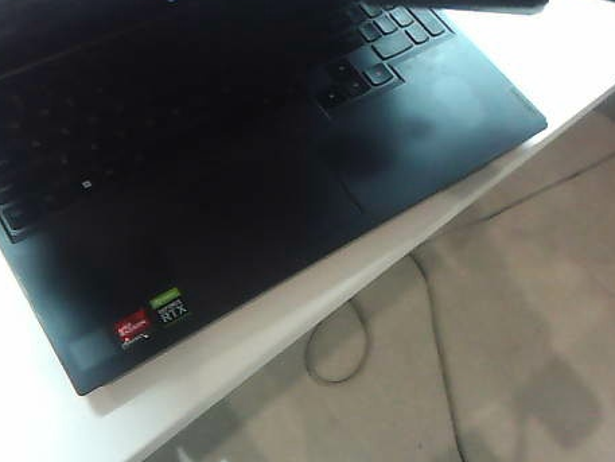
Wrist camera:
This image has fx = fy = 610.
Relative to the camera, is point (76,109) farther off than the keypad at (393,33)? (yes/no)
no
Please compute the straight-line distance between point (350,311) and the keypad at (393,33). (Unit: millimetres) Answer in a sentence.
From point (350,311) to the keypad at (393,33) it is 795 millimeters.
How far away from the viewer does point (88,18) sit (millimetres)? Answer in a sentence.
In this image, the depth of point (88,18) is roughly 425 millimeters.
Estimate the camera's range to point (241,123). (Unit: millimetres) Answer in a sentence.
The depth of point (241,123) is 407 millimeters.
From where this photo was taken, how far away is point (350,311) (millimetres)? Answer in a sentence.
From the viewpoint of this photo, point (350,311) is 1196 millimeters away.
What's the depth of point (335,148) in this frame (millimetres)? Answer in a sentence.
The range from the camera to point (335,148) is 407 millimeters.
